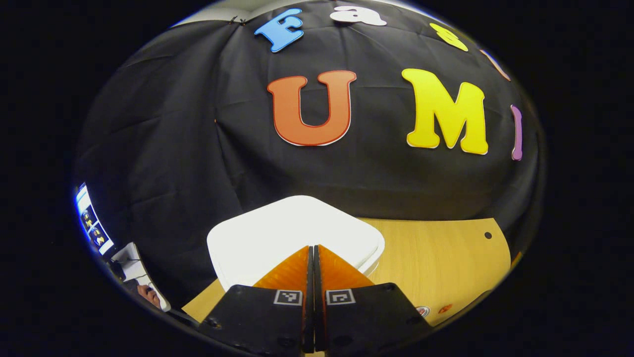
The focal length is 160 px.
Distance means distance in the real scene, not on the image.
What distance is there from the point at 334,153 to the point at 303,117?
15.7 cm

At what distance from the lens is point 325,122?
43.3cm

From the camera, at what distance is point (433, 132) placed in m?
0.344

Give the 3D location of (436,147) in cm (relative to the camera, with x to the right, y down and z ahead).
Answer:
(35.6, -12.0, 35.8)

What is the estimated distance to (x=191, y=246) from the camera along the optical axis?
0.514 metres

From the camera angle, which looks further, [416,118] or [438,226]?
[438,226]

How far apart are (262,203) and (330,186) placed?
311mm

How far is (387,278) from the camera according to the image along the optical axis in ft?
1.065

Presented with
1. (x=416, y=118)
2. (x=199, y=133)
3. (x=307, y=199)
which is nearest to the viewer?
(x=307, y=199)

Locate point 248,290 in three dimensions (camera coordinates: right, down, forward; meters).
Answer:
(-0.037, 0.066, 0.062)

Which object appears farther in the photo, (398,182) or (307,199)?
(398,182)

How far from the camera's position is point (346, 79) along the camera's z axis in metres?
0.366

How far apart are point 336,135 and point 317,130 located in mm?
60

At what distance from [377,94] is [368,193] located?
13.85 inches

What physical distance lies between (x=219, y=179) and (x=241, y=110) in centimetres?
33.7

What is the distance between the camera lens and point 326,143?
0.454m

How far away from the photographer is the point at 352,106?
395mm

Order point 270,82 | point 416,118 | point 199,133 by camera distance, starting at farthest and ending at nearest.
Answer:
point 199,133
point 270,82
point 416,118

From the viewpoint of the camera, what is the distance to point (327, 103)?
41.0 cm

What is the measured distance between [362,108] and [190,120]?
2.116 ft

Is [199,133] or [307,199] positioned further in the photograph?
[199,133]

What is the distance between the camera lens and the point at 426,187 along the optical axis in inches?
16.74

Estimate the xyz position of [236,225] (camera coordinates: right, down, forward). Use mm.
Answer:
(-120, 72, 210)
